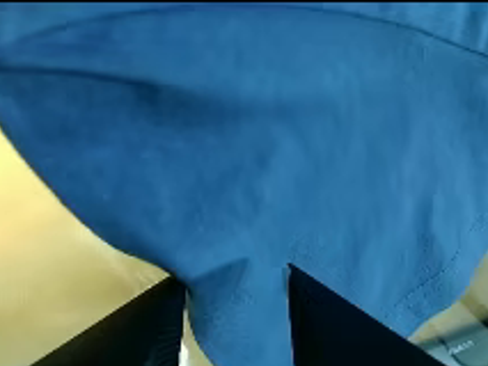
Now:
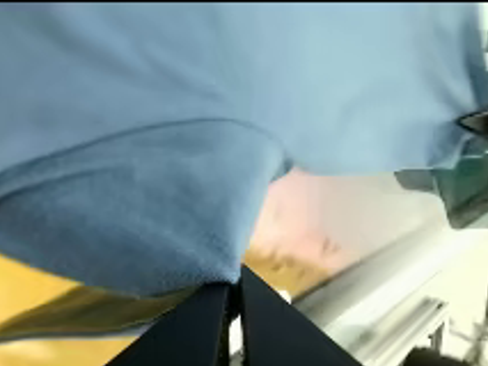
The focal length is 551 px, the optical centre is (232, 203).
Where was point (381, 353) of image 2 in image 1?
out of view
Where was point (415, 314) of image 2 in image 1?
out of view
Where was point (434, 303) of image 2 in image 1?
out of view
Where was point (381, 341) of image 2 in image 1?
out of view
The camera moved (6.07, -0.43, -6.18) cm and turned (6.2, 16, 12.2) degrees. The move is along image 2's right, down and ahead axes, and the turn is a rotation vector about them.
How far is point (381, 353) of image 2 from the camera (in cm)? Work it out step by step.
Same point in image 1: out of view, so can't triangulate
Depth by eye ≈ 65.0 cm
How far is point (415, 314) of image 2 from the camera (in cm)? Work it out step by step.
Same point in image 1: out of view, so can't triangulate
Depth by eye ≈ 74.5 cm
